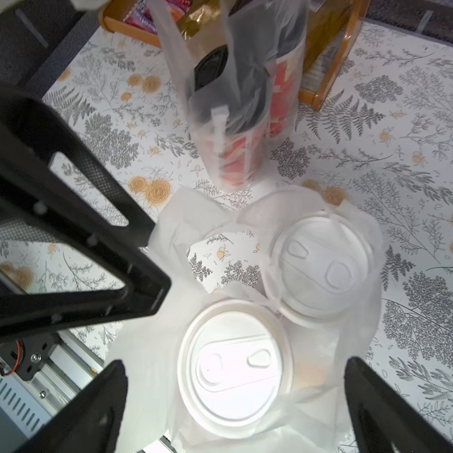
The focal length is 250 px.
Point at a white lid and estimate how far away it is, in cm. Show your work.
Location: (235, 356)
Opposite edges: (192, 415), (273, 316)
Span in pixels = √((273 - 192)² + (415 - 316)²) = 128 px
Actual span ≈ 9.1 cm
Distance = focal length × actual span / span in pixels = 250 × 9.1 / 128 = 17.8 cm
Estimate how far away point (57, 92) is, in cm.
53.3
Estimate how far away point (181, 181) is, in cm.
43.8
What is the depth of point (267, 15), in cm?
18.9
